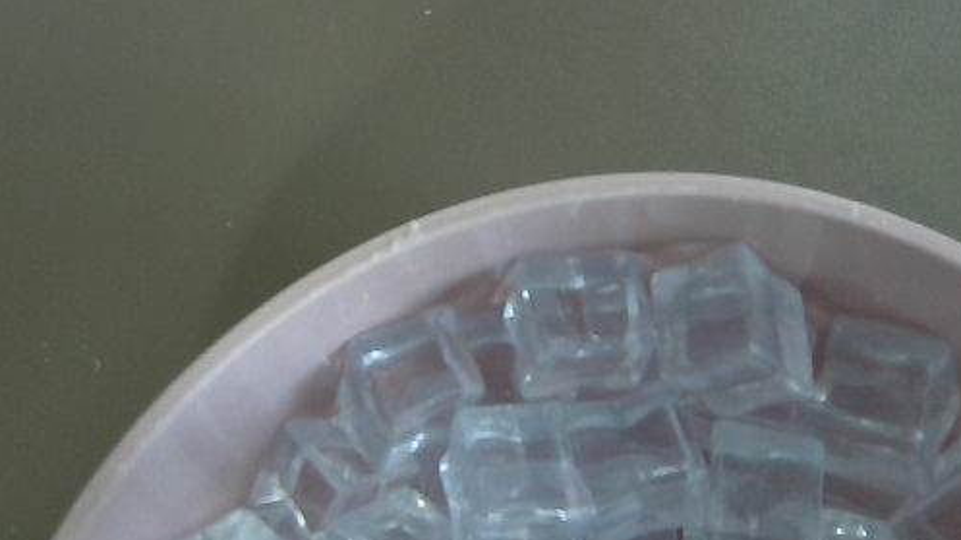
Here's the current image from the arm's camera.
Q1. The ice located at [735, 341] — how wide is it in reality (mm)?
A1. around 28 mm

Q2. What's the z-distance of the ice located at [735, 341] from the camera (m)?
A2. around 0.157 m

